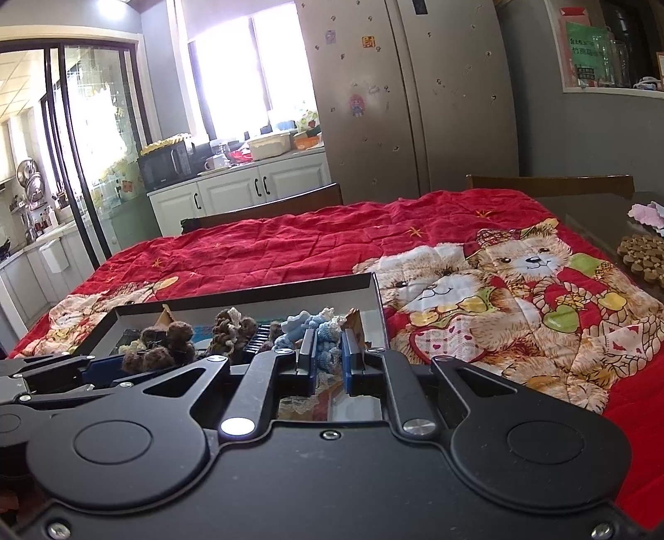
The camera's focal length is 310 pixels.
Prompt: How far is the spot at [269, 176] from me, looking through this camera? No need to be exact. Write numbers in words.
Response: One hundred seventy-seven centimetres.

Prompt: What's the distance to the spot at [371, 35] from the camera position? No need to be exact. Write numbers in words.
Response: One hundred six centimetres.

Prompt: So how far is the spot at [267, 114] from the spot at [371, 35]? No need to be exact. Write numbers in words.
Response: One hundred fifteen centimetres.

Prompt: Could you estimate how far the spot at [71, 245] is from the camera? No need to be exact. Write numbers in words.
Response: Two hundred centimetres.

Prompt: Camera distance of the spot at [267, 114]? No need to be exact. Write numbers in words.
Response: Two hundred two centimetres.

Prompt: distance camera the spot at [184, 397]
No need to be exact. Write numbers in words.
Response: Six centimetres.

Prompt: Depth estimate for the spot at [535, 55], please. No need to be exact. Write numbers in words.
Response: Eighty-six centimetres.

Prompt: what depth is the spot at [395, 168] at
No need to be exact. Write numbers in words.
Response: One hundred thirty-two centimetres.

